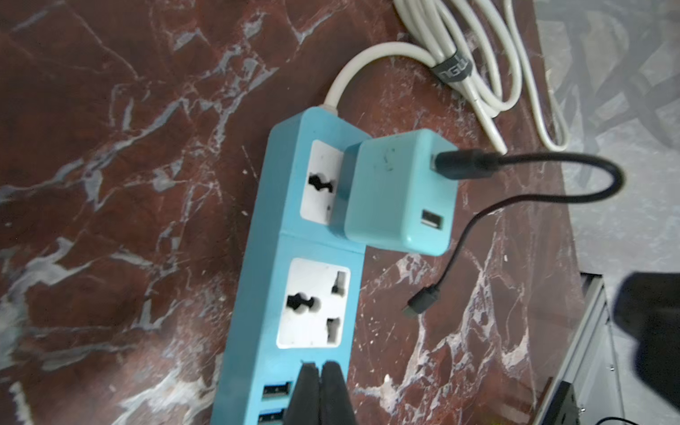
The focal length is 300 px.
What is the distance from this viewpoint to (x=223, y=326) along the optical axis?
0.136 meters

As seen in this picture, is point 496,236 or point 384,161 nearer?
point 384,161

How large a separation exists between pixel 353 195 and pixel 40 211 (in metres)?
0.110

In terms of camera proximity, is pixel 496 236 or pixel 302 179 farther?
pixel 496 236

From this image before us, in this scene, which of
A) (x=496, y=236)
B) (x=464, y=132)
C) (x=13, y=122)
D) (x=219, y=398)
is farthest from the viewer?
(x=496, y=236)

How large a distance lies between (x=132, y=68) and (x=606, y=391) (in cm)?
72.4

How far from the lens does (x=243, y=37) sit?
0.473 feet

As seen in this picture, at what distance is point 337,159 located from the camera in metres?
0.140

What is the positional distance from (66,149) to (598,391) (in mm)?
681

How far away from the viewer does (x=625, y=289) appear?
11.0 cm

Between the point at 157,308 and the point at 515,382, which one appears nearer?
the point at 157,308

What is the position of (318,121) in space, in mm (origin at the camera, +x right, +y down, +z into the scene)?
(-10, -38, 134)

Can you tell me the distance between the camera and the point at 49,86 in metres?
0.098

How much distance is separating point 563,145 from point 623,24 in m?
0.179

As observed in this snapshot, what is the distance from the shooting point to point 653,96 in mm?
415

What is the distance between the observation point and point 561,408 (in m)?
0.369

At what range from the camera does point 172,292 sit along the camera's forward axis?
0.122 metres

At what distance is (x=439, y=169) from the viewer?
0.106 metres

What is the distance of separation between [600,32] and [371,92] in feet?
1.396

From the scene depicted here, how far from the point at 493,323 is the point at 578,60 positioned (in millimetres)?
390

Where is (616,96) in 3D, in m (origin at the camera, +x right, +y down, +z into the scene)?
(0.378, -0.150, 0.438)

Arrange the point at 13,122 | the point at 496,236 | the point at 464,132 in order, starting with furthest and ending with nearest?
the point at 496,236, the point at 464,132, the point at 13,122

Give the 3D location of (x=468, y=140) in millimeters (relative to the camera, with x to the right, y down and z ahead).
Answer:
(113, -61, 277)
